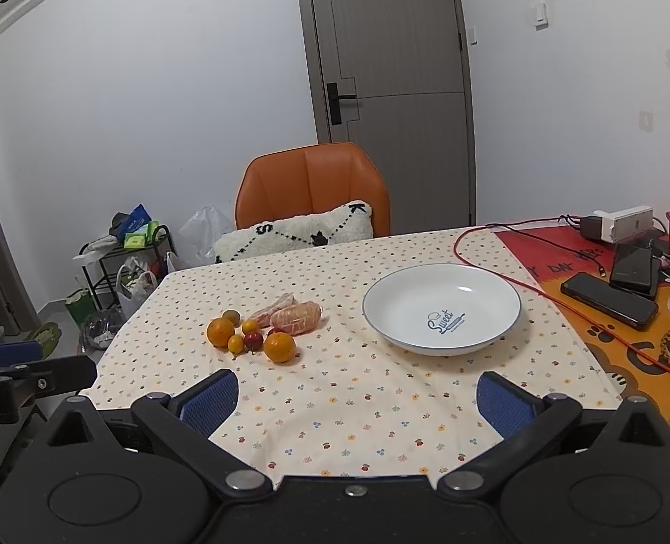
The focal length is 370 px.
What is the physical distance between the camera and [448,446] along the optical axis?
1.004 feet

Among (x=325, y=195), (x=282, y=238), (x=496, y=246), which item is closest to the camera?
(x=496, y=246)

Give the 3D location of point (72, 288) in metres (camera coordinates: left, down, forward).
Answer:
(2.022, 0.106, 2.336)

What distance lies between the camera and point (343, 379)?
41.7 centimetres

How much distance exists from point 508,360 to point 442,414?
0.116 metres

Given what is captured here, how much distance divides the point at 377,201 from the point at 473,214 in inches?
51.21

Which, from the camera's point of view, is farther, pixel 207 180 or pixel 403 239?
pixel 207 180

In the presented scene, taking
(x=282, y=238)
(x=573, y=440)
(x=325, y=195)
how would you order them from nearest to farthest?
(x=573, y=440) < (x=282, y=238) < (x=325, y=195)

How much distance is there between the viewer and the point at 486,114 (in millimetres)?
1713

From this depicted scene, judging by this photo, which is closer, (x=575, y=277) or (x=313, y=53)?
(x=575, y=277)

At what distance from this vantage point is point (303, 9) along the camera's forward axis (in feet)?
5.393

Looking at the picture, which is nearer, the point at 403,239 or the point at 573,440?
the point at 573,440

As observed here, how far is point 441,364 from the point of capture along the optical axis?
0.412m

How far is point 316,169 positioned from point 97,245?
1.646 metres

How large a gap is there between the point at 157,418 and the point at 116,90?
2.441 meters

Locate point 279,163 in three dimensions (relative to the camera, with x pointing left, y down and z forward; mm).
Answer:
(183, -352, 1165)

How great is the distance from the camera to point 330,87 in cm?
185.0

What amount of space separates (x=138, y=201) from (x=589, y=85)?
2.385 metres

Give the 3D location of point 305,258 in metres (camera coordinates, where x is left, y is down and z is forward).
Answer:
(0.060, -0.027, 0.743)

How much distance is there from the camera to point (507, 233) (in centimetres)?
71.5

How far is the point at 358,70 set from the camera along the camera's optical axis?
1.809m

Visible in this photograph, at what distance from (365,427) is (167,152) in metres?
2.123

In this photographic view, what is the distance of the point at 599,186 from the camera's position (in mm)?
920
